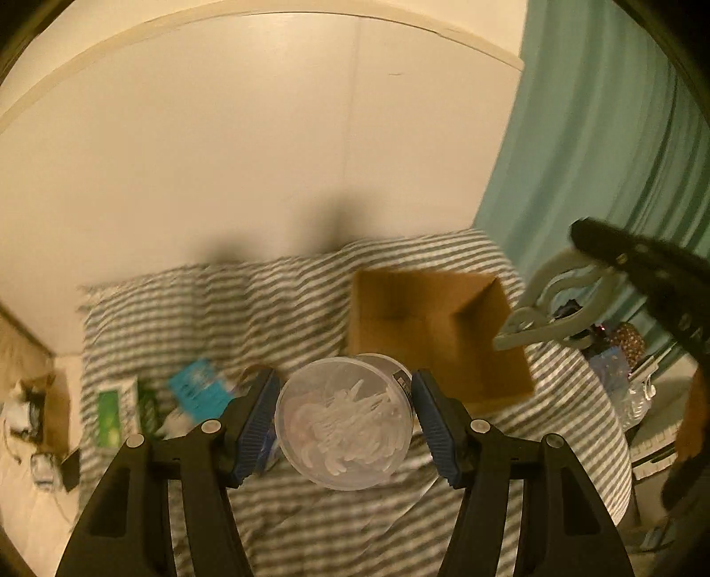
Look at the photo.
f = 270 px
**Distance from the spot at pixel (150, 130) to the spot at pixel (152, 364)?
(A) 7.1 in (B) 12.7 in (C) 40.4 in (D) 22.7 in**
B

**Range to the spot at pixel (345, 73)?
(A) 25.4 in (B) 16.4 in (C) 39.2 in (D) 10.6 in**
D

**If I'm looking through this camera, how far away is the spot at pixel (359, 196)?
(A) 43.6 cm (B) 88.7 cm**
A

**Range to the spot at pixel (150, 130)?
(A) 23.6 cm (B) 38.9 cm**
A

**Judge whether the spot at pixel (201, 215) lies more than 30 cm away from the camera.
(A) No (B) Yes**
B

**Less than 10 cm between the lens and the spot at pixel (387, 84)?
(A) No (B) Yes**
A

